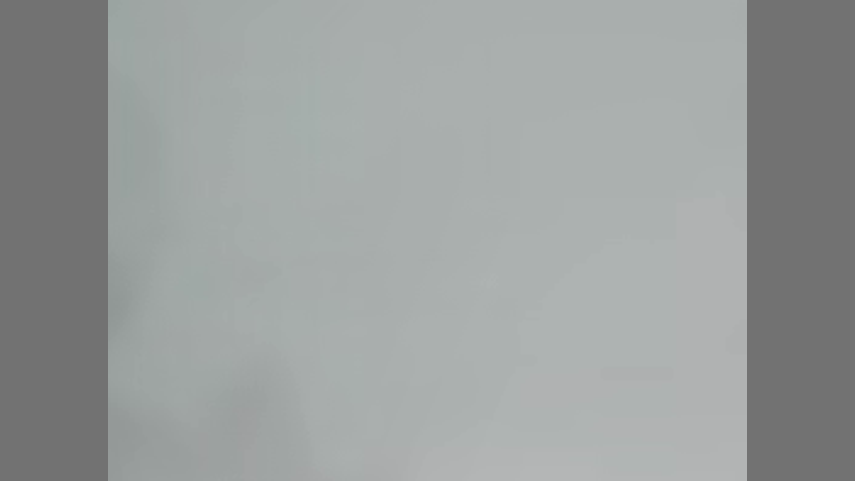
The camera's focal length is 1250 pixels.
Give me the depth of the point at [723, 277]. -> about 42.7 centimetres
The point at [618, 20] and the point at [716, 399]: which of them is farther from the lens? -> the point at [618, 20]
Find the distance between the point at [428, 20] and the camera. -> about 52.4 centimetres
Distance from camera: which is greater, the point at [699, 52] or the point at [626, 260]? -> the point at [699, 52]
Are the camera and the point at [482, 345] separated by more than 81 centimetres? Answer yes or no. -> no
